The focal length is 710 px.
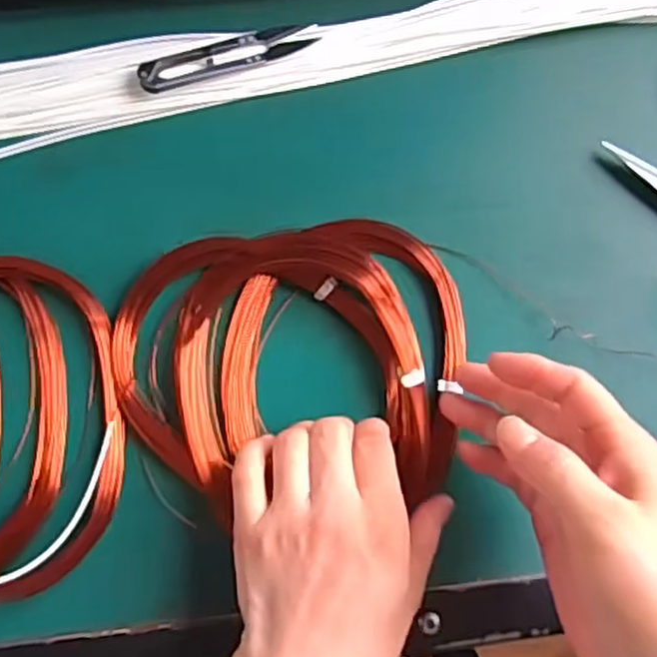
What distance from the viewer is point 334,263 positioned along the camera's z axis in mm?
366

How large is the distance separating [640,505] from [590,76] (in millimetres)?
256

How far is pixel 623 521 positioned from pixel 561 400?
0.06 metres

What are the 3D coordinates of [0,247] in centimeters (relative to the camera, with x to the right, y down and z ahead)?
(-17.9, -4.6, 38.9)

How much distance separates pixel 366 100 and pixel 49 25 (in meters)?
0.20

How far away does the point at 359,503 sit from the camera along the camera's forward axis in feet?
1.01

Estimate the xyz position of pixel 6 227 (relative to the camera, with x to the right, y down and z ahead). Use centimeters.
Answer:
(-17.7, -5.7, 39.0)

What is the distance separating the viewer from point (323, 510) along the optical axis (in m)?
0.30

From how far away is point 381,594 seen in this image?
297 millimetres

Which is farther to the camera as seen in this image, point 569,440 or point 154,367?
point 154,367

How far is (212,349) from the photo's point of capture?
0.37m

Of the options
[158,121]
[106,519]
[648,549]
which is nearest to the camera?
[648,549]

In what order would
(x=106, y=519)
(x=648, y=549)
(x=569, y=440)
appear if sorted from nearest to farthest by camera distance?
(x=648, y=549)
(x=569, y=440)
(x=106, y=519)

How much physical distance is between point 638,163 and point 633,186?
0.01 m

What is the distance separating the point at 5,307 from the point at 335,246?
0.18 meters

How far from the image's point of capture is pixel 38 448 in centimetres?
36.3

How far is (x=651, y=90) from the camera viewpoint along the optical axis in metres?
0.41

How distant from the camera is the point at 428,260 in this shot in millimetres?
376

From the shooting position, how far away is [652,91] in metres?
0.41

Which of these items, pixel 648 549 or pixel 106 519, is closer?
pixel 648 549

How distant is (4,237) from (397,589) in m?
0.28

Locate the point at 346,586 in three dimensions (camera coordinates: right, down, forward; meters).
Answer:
(0.008, 0.104, 0.295)
